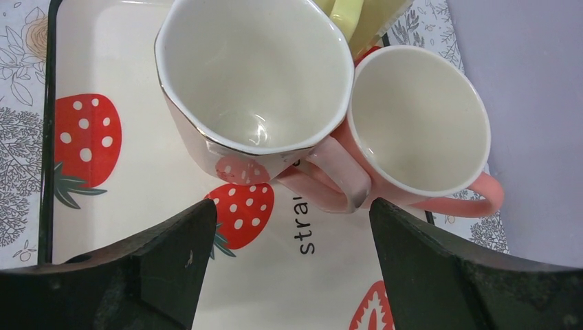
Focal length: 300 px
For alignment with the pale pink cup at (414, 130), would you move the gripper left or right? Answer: right
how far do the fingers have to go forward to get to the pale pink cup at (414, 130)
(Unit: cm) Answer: 6.0 cm
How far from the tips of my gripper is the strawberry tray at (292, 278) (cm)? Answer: 8.8 cm
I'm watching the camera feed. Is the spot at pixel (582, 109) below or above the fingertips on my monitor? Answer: above
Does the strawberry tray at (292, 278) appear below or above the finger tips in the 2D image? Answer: below
